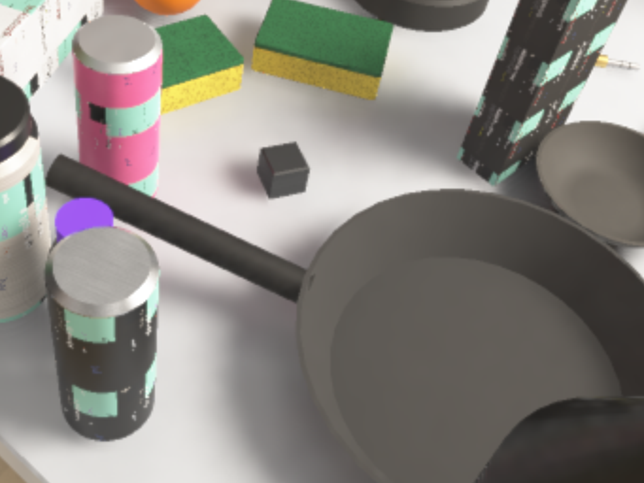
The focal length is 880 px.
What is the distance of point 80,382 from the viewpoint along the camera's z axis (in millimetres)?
442

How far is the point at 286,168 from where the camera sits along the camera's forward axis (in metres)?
0.609

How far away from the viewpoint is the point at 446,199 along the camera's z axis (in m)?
0.598

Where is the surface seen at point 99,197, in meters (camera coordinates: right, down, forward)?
(-0.134, -0.027, 0.520)

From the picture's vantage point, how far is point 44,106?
2.126ft

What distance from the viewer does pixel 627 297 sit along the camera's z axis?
0.579 meters

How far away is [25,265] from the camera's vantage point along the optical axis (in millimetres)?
496

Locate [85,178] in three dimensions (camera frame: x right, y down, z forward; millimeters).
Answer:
(-142, -38, 519)

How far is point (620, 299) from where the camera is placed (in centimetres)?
58.3

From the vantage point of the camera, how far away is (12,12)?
1.969 ft

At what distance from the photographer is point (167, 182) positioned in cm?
62.1
